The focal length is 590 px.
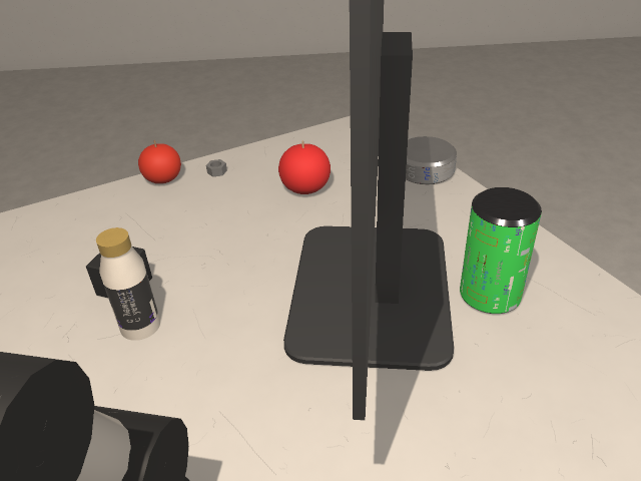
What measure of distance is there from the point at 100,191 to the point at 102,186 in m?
0.013

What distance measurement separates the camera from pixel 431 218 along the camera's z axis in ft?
2.519

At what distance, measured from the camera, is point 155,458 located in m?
0.359

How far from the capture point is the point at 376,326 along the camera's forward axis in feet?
1.992

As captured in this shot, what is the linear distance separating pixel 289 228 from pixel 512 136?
2.145 meters

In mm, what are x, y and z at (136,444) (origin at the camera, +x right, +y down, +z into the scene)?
(-111, 123, 356)

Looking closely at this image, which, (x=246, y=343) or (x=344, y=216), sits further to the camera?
(x=344, y=216)

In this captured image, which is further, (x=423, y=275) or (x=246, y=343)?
(x=423, y=275)

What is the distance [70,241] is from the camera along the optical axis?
0.760 meters

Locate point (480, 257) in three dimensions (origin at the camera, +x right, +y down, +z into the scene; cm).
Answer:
(15.9, 1.6, 58.9)

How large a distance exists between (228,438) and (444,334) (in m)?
0.232

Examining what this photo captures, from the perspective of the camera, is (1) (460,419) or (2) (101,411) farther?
(1) (460,419)

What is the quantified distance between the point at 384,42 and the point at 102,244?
313mm

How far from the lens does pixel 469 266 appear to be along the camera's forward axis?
610mm

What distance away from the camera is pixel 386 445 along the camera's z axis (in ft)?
1.671

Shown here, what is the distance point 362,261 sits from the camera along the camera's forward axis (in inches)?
11.88

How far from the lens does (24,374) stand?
0.773 feet

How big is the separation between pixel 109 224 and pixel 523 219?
52.3cm

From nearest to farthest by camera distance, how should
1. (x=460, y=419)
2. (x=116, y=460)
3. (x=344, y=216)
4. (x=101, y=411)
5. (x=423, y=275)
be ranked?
(x=116, y=460) < (x=101, y=411) < (x=460, y=419) < (x=423, y=275) < (x=344, y=216)

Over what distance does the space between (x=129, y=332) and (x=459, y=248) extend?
39.0 cm

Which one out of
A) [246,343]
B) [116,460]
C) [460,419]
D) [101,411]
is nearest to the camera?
[116,460]

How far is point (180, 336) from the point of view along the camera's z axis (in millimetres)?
620

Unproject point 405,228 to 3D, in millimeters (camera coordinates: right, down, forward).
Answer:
(105, -14, 736)
